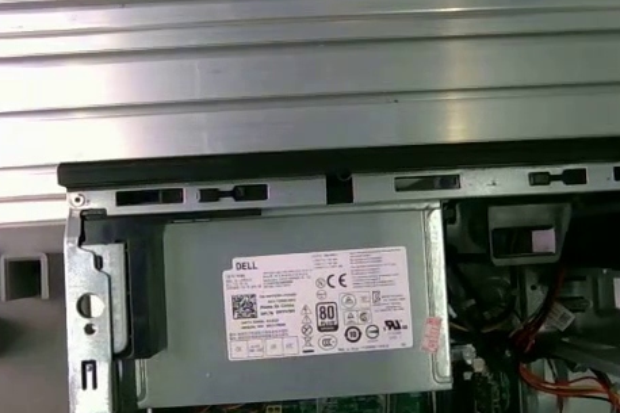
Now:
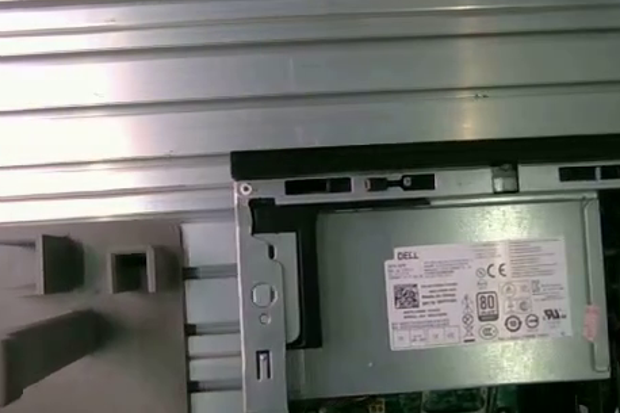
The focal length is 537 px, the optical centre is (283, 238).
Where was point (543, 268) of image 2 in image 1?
[384, 279]
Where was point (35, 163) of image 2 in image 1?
out of view
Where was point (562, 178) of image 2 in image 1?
[398, 188]
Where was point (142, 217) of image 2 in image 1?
[45, 223]
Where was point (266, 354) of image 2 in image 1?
[91, 364]
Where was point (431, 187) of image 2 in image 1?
[263, 197]
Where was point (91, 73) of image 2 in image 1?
out of view
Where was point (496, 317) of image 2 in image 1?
[335, 328]
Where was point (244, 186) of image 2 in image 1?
[75, 197]
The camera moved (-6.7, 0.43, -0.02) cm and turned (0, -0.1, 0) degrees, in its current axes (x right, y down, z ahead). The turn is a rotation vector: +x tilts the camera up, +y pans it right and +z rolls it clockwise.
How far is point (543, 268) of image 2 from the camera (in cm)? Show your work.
Same point in image 1: (384, 279)
Lens distortion: small
Corrected for the turn = (384, 279) rotated by (0, 0.1, 0) degrees = (385, 279)
Shift in x = 385 - 543 = -158 px
Pixels from centre = 385 - 283 = 102 px
Depth = (focal length × move right - pixels from centre × move ahead) / shift = (537 × (-6.7) - 102 × (-0.02)) / (-158) = (-3597.9 - (-2.04)) / (-158) = -3595.86 / (-158) = 22.8 cm
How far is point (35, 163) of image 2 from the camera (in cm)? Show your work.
Same point in image 1: out of view, so can't triangulate
Estimated depth ≈ 38.0 cm
